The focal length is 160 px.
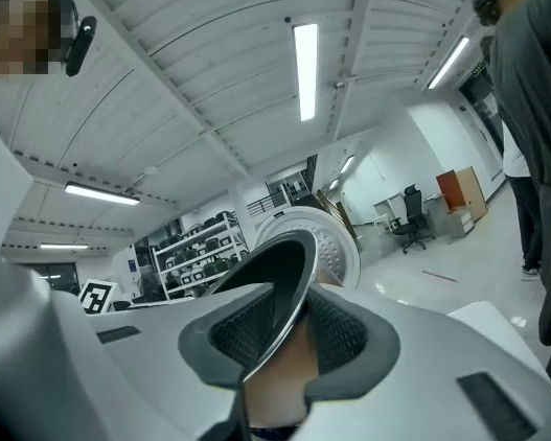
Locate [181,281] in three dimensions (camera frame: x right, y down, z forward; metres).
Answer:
(-1.987, 1.306, 3.058)

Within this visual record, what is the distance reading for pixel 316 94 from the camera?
1382 mm

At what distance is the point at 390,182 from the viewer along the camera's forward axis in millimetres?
3174

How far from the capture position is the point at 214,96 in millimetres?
1443

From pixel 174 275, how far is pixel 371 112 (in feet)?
18.40

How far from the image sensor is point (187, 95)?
4.258ft

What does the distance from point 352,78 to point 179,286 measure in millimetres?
4673

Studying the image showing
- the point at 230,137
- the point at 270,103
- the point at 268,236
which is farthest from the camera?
the point at 230,137

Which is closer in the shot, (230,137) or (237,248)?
(230,137)

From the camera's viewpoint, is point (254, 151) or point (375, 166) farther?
point (375, 166)

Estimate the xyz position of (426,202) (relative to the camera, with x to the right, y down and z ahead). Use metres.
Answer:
(2.586, -0.261, 2.022)

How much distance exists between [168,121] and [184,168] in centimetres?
106.8

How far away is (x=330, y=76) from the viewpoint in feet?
5.08

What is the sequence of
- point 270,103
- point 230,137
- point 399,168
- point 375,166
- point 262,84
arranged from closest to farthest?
1. point 262,84
2. point 270,103
3. point 230,137
4. point 399,168
5. point 375,166

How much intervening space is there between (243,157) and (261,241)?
9.284 ft

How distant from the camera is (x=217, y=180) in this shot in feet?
10.92

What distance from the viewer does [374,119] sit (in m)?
2.75

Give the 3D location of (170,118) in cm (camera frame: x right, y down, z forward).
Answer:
(-126.4, -115.6, 148.0)

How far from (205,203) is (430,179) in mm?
4781

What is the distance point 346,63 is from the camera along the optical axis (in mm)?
1294

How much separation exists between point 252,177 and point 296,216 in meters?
3.08

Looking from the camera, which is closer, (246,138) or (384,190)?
(246,138)

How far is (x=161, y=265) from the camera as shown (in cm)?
312.7
